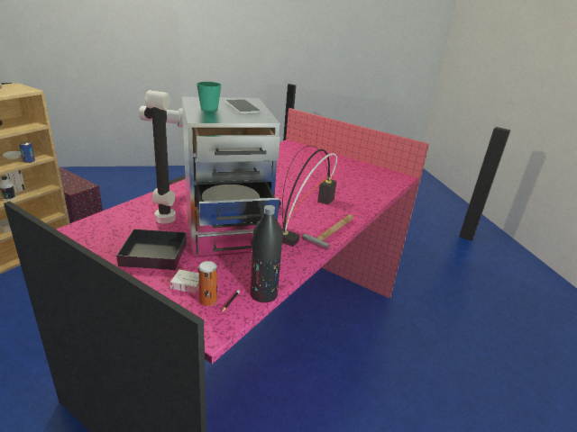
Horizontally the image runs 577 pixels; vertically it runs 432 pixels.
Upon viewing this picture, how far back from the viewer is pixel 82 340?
1427 millimetres

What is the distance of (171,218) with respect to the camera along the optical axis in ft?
5.434

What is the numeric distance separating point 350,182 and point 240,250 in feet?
2.911

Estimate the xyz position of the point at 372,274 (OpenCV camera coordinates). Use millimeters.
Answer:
(545, 376, 2700)

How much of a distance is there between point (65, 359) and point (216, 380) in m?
0.713

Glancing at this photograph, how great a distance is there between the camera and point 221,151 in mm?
1190

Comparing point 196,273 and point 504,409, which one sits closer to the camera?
point 196,273

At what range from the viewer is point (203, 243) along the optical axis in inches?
56.65

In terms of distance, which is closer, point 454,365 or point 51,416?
point 51,416

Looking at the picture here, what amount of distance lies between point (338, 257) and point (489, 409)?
1212 millimetres

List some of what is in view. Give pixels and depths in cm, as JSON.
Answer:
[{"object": "phone", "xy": [242, 106], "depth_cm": 142.4}, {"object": "can", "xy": [207, 283], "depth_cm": 121.2}, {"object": "hammer", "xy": [326, 234], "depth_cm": 164.1}, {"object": "cup", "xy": [209, 95], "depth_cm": 133.0}]

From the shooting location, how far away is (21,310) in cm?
233.9

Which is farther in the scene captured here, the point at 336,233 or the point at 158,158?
the point at 336,233

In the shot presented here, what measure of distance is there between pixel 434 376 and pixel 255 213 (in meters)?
1.476

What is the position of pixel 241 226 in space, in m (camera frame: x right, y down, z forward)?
(-0.164, 0.036, 1.446)

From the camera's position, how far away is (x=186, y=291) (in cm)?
130.7

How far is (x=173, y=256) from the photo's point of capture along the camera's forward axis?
1.461 metres

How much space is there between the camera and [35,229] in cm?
131.2
